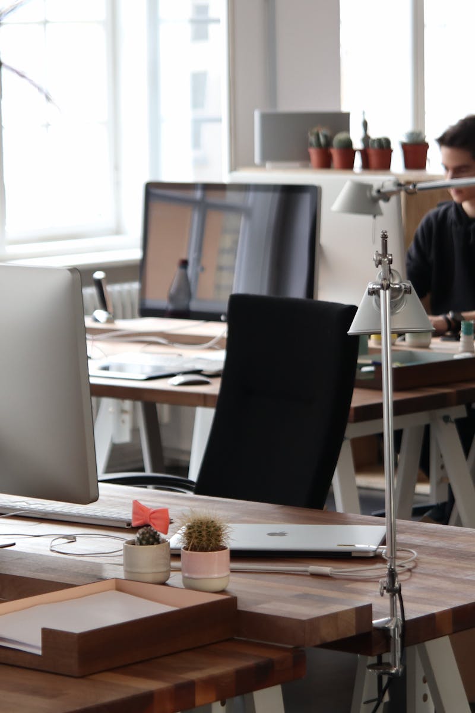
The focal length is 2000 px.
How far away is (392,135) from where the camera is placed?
10718 mm

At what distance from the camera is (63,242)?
28.8 ft

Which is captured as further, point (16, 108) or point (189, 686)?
point (16, 108)

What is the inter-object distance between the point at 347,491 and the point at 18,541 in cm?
196

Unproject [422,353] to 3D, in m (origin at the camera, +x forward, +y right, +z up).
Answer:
(5.70, 0.53, 0.01)

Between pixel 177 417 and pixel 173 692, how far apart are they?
259 inches

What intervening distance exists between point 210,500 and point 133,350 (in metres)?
2.74

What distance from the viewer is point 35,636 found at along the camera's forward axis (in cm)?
237

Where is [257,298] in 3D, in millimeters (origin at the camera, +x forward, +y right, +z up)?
(4278, 43, 124)

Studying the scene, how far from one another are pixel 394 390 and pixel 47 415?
231 cm

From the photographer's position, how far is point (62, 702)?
212 centimetres

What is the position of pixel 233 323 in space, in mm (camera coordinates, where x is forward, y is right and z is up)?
(4299, -8, 71)

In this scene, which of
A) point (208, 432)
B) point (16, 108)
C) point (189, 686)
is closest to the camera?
point (189, 686)

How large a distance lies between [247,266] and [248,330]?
158 centimetres

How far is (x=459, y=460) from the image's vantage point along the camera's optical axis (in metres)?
5.35

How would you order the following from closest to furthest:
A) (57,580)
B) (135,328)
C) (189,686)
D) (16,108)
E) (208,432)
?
(189,686) < (57,580) < (208,432) < (135,328) < (16,108)

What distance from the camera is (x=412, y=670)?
287 centimetres

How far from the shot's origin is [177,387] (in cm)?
529

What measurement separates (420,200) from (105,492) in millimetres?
4437

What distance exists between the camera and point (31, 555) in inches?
116

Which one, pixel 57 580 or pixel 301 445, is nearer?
pixel 57 580

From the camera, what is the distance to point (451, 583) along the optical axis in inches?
108

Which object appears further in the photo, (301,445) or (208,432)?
(208,432)
